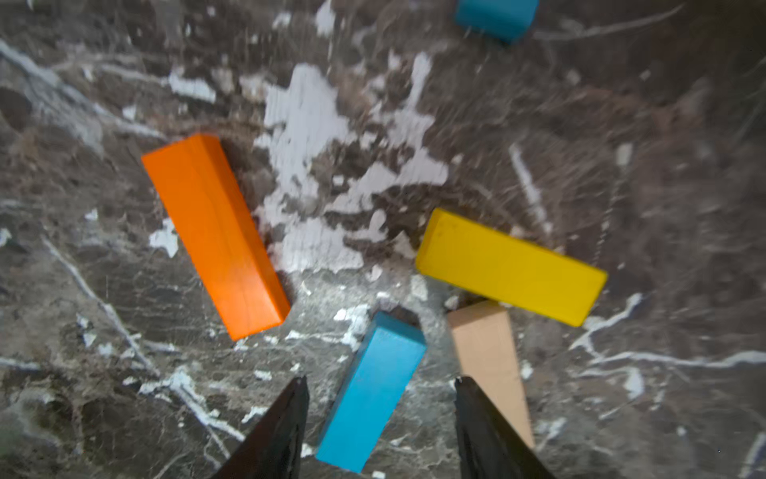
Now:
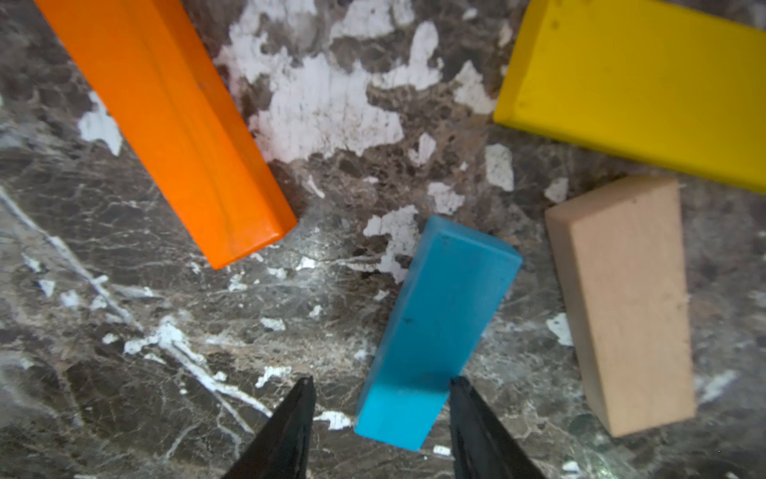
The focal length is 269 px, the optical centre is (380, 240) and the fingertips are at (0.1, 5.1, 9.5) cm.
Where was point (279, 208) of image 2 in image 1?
[281, 302]
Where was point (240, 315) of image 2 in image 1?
[239, 367]
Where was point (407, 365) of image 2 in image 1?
[356, 409]
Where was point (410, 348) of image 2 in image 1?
[358, 397]
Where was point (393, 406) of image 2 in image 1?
[346, 437]
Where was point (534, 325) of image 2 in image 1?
[441, 383]
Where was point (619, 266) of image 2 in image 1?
[480, 354]
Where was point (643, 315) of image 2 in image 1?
[497, 383]
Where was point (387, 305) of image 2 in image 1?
[345, 365]
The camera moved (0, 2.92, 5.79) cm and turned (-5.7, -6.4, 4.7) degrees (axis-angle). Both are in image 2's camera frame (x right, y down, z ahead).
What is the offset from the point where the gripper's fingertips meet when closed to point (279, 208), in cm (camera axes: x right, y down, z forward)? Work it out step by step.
Same point in image 1: (281, 302)
Lens distortion: small, but non-square pixels can throw off triangulation
Depth by eye ~ 8.8 cm
Right of the camera = (x - centre x) * depth / focal length = (279 - 380) * 8.8 / 269 = -3.3 cm
Down from the camera = (y - centre y) * depth / focal length = (208 - 240) * 8.8 / 269 = -1.0 cm
From the fingertips = (right, down, depth) - fingertips = (-3.3, -1.0, 8.8) - (0.1, 5.1, 9.5) = (-3.4, -6.1, -0.7) cm
Between the fingers? no
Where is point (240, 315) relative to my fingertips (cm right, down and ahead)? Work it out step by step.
Same point in image 1: (239, 367)
Lens distortion: small
Corrected for the turn = (239, 367) rotated by (5.7, 6.4, -4.7) degrees = (289, 339)
Parallax in x = 289 - 240 = 49 px
Pixels from centre = 289 - 380 = -91 px
Depth = (focal length * move right - pixels from centre * move ahead) / parallax = (269 * 0 - (-91) * 5.79) / 49 = (0 - (-526.89)) / 49 = 526.89 / 49 = 10.8 cm
Right of the camera ~ -5.6 cm
Down from the camera ~ 2.8 cm
From the fingertips = (right, down, depth) - fingertips = (-5.6, 2.8, 10.8) - (0.1, 5.1, 9.5) = (-5.7, -2.3, 1.3) cm
Between the fingers? no
